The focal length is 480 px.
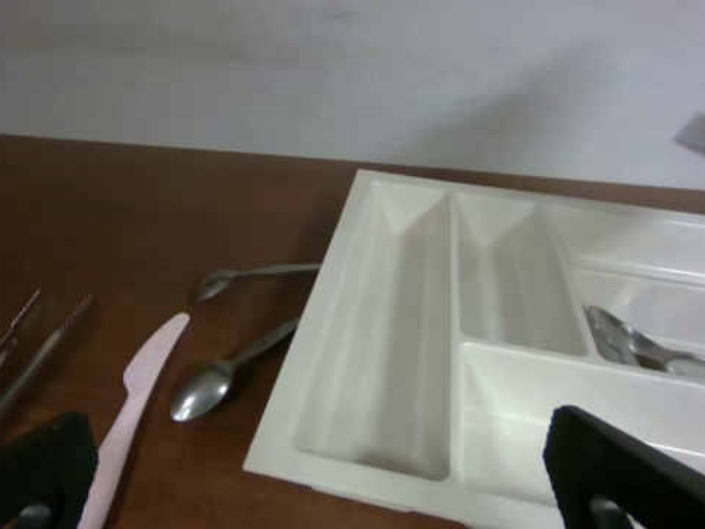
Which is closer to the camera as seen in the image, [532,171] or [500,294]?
[500,294]

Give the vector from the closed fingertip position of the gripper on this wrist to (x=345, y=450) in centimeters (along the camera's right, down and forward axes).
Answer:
(0.2, 7.2, 17.8)

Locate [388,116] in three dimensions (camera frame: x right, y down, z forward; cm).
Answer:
(4.3, -18.0, 58.5)

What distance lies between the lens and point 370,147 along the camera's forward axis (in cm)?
60.8

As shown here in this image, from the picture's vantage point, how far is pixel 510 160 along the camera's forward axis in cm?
61.0

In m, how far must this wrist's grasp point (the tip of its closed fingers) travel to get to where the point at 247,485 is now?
0.183

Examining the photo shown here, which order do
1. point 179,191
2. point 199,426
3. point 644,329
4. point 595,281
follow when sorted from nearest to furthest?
point 199,426, point 644,329, point 595,281, point 179,191

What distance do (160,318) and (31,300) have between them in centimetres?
10.4

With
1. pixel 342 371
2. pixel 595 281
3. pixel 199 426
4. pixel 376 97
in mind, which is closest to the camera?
pixel 199 426

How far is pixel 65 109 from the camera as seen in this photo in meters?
0.596

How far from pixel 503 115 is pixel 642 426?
0.396 m

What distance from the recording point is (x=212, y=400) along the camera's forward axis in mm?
283

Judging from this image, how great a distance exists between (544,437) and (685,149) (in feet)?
1.563

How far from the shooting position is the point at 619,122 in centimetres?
57.7

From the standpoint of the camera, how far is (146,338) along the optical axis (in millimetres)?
330

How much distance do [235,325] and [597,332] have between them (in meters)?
0.272

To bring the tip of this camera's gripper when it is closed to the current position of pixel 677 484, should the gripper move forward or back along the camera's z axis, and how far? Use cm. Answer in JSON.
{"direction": "back", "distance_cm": 2.9}

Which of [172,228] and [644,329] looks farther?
[172,228]

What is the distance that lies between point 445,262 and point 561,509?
32.9 centimetres

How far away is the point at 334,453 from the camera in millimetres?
270

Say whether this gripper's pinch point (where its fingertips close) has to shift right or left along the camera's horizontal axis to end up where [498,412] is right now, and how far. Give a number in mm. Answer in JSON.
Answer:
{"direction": "right", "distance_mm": 98}

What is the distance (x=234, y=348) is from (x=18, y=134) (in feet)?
1.723

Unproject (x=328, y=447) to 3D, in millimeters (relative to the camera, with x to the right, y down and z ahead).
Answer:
(-14, 105, 273)

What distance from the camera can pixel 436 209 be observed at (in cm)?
46.4

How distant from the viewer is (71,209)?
18.47 inches

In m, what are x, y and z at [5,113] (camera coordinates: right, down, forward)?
(-0.462, -0.200, 0.602)
